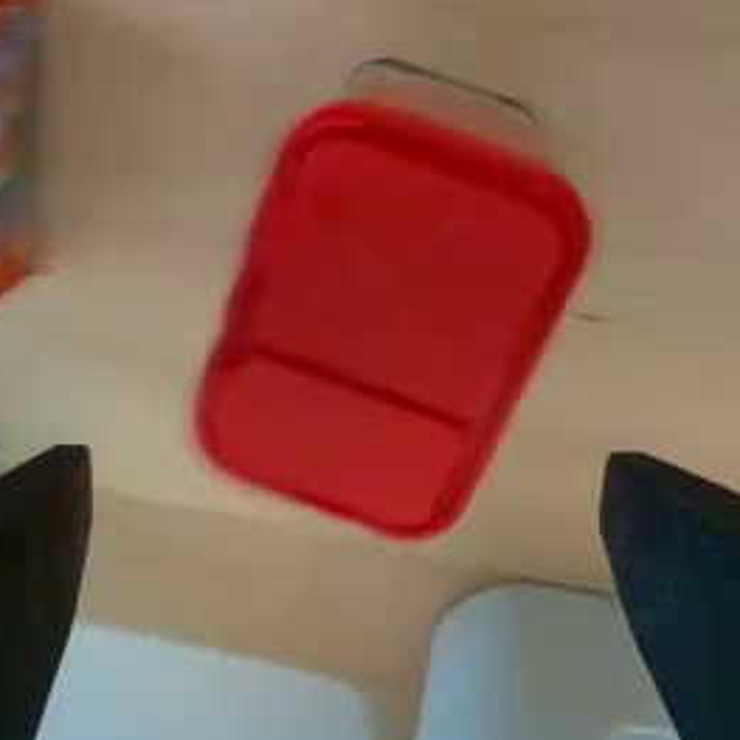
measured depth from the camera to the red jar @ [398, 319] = 136 millimetres.
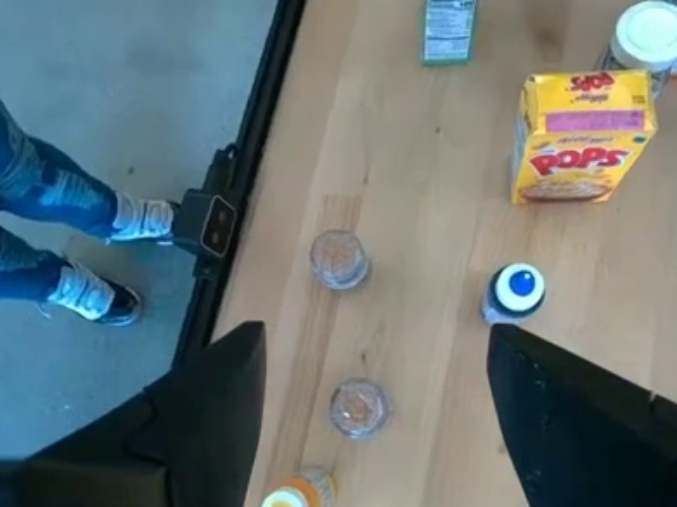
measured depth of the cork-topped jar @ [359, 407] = 376 millimetres.
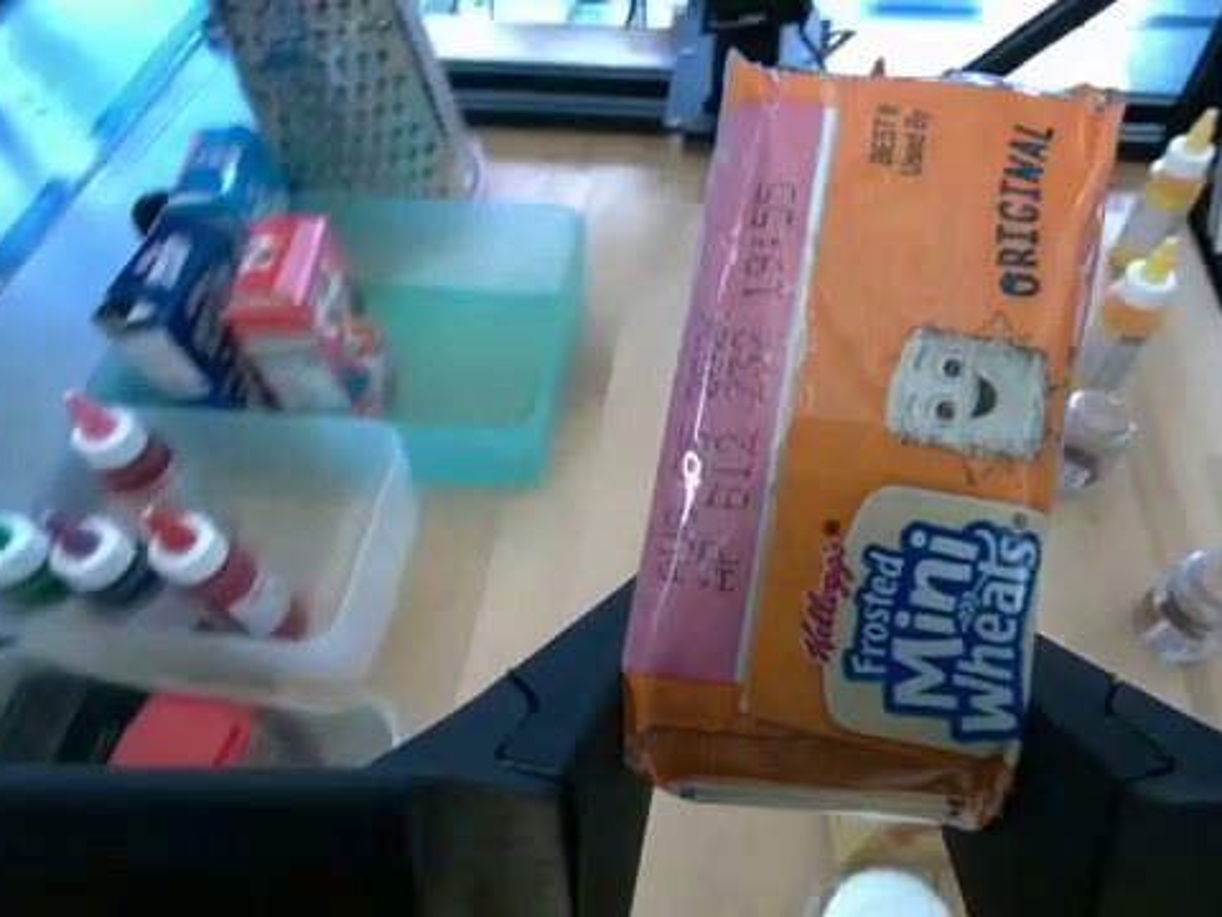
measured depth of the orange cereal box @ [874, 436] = 73 millimetres.
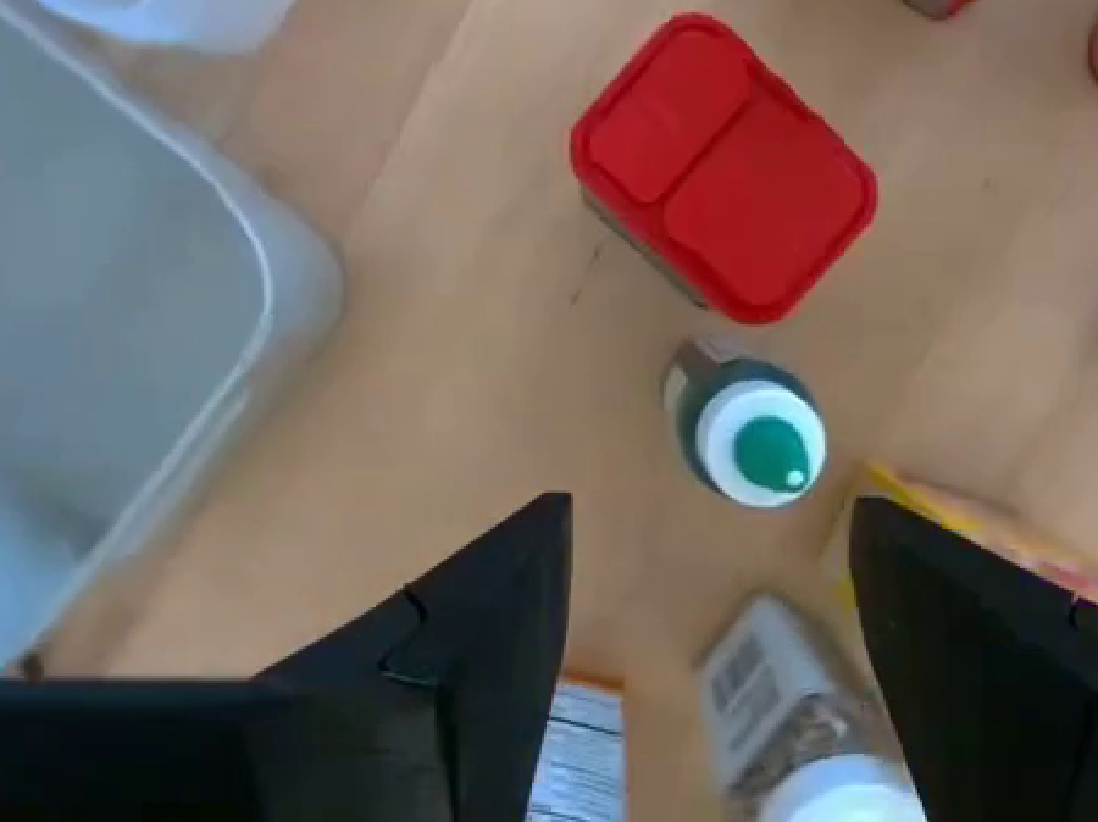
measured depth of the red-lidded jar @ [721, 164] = 179 millimetres.
